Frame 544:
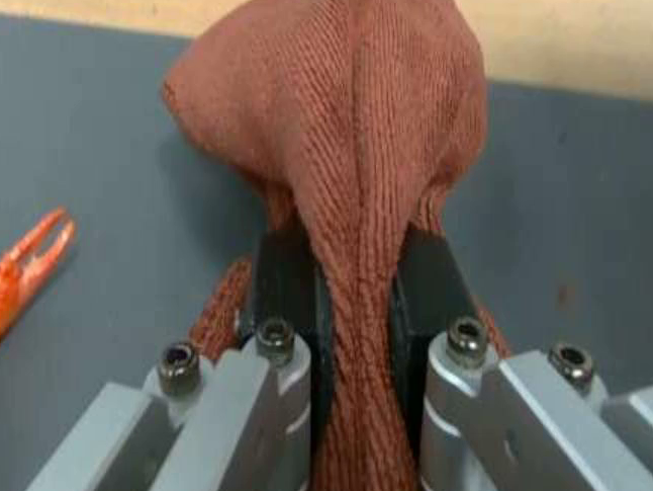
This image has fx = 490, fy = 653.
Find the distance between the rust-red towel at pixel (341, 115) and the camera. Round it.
That's 12 centimetres.
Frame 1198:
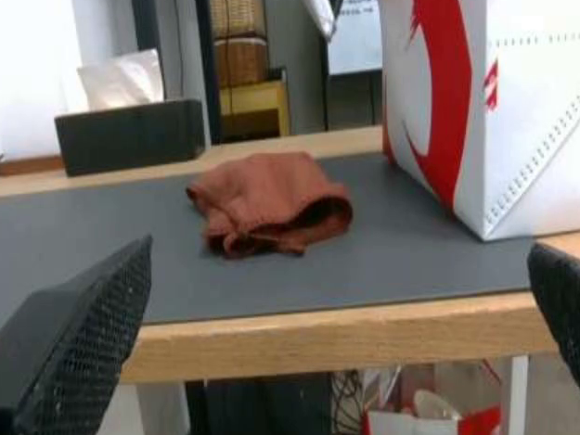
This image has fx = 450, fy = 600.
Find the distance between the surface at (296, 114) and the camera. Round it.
I'd say 284 centimetres.
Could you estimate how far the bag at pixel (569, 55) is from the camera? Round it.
Its depth is about 28 centimetres.
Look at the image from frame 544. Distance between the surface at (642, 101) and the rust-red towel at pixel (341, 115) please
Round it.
I get 20 centimetres.
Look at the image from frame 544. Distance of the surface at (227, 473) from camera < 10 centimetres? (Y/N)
Y.
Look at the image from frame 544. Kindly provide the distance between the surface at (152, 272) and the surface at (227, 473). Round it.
Around 13 centimetres.
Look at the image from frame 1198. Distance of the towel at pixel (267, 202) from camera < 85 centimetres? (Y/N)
Y.
